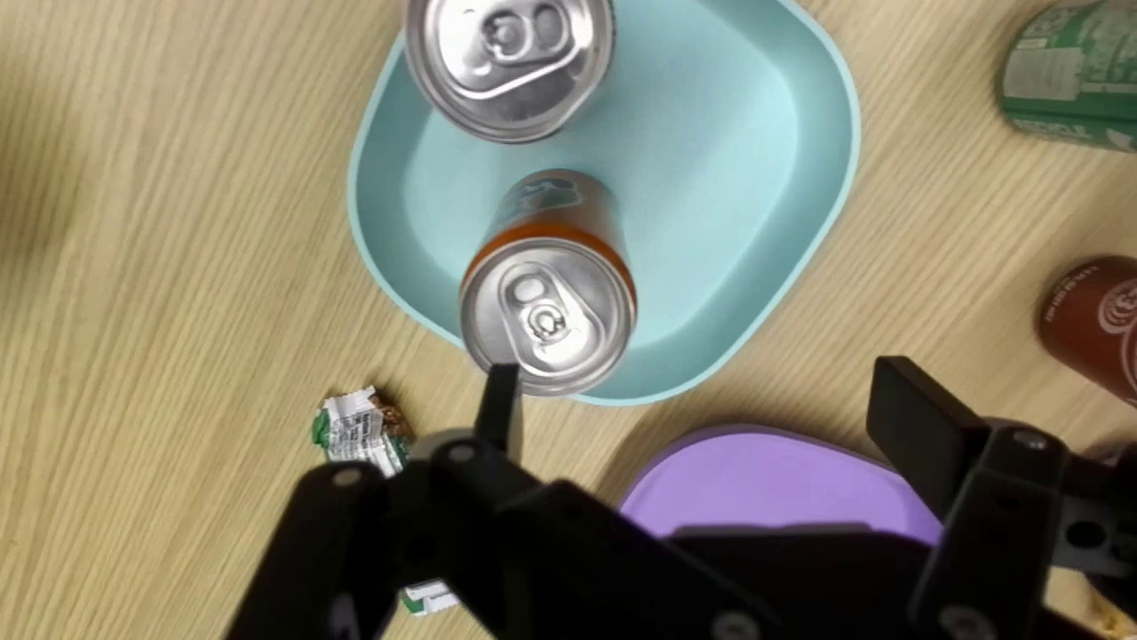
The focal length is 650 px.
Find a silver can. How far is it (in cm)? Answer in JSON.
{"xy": [511, 66], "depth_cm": 17.3}
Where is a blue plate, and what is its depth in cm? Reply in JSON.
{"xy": [719, 151], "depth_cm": 29.2}
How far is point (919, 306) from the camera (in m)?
0.322
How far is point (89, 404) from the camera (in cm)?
34.2
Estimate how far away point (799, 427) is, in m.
0.348
